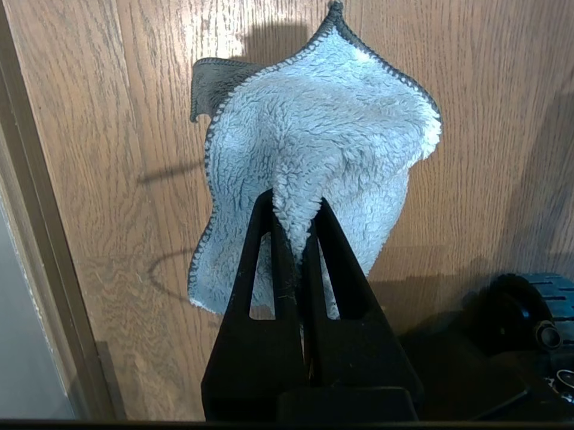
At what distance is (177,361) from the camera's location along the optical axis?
1.974 feet

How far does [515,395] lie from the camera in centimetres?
35.2

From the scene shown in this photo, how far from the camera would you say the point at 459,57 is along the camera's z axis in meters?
0.451

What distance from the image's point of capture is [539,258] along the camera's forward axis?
566 mm

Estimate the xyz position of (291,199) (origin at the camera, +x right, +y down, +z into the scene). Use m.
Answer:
(0.001, -0.004, 0.115)

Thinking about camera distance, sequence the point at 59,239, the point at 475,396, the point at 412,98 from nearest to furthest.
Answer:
the point at 412,98 → the point at 475,396 → the point at 59,239

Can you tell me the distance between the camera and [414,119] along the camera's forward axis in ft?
0.463

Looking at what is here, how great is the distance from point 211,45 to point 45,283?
0.350 m

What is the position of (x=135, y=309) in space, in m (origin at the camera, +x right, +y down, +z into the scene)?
(-0.224, 0.140, 0.558)

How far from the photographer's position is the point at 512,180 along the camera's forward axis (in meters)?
0.516

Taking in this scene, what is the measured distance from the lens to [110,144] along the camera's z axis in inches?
18.09

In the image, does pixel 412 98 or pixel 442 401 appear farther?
pixel 442 401

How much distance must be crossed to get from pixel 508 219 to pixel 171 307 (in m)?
0.482

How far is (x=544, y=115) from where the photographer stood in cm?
48.4

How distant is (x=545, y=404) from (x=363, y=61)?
0.339 m

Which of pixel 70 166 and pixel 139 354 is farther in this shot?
pixel 139 354

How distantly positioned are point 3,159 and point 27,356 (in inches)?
9.23
